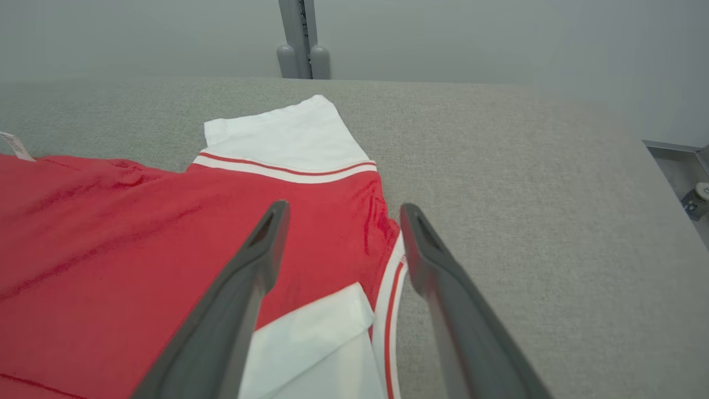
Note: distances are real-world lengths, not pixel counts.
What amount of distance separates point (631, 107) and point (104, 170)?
0.927 meters

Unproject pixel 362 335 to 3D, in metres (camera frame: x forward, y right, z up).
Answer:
(0.186, 0.005, -0.088)

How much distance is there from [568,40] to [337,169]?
1.791 ft

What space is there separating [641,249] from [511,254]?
0.115m

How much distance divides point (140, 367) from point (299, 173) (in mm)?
174

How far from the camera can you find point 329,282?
19.7cm

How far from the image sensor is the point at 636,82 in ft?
1.819

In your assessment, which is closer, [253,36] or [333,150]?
[333,150]

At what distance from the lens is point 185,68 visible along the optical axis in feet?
2.011

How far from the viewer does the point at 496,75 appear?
581mm

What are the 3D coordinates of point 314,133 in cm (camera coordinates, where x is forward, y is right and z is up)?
(27.7, -4.0, 6.5)

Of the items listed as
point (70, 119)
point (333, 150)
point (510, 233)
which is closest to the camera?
point (510, 233)

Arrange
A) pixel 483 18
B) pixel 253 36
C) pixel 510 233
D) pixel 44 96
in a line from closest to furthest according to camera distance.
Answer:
pixel 510 233
pixel 44 96
pixel 483 18
pixel 253 36

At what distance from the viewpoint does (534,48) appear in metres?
0.524

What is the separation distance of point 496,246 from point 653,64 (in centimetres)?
62.3

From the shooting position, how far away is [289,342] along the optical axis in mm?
179

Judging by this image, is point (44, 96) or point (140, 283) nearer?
point (140, 283)

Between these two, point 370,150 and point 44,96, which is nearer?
point 370,150

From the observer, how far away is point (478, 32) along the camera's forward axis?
1.666 feet

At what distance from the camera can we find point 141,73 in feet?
2.049

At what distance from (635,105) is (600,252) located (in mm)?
618

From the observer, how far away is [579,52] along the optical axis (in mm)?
518

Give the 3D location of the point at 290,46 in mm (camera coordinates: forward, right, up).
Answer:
(560, -130, 309)
